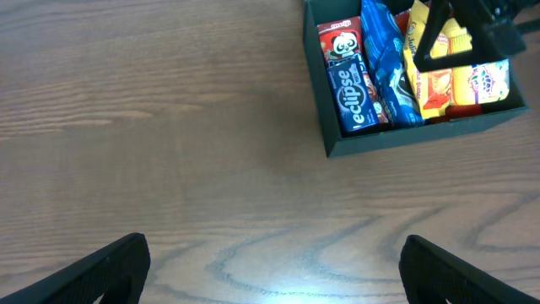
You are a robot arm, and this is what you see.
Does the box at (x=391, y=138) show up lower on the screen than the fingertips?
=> no
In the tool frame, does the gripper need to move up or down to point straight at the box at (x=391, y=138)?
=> down
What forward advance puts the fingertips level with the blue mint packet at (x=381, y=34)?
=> 27.7 cm
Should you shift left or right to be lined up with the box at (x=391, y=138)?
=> right
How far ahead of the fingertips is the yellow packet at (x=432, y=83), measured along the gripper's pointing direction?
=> 21.7 cm
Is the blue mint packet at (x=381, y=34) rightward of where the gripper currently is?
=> yes
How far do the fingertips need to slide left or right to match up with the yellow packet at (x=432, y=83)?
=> right by 16.8 cm
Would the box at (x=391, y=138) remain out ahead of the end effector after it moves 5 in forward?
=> yes
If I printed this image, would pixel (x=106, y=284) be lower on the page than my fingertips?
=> yes
